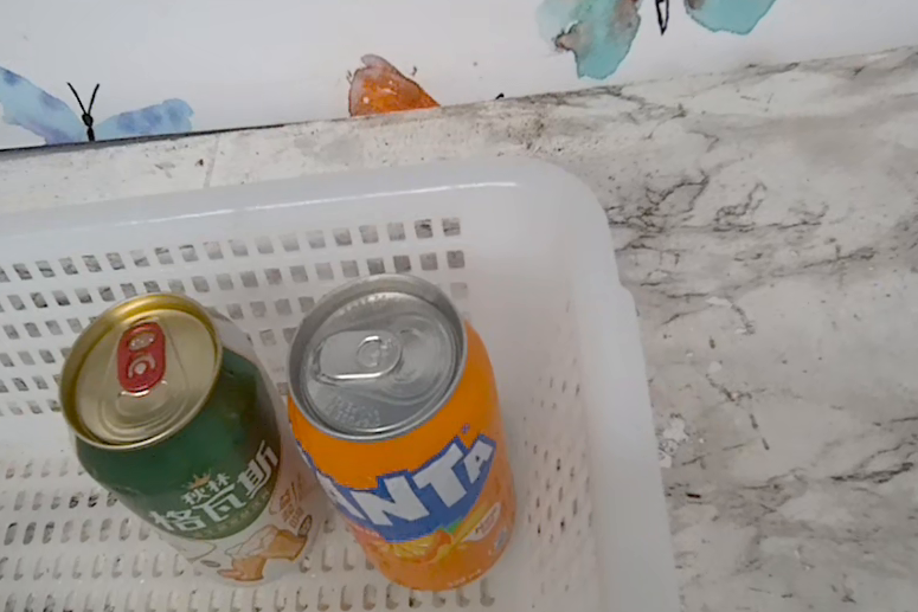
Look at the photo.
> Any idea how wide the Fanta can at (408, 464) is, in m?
Approx. 0.058 metres.
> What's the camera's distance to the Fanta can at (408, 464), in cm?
Approx. 22.5 centimetres.
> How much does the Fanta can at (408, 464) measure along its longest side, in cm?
Approx. 10.8 centimetres.
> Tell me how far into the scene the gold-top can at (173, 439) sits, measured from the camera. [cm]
Approx. 23.5 centimetres.
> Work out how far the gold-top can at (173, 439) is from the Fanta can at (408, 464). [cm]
Approx. 7.0 centimetres.
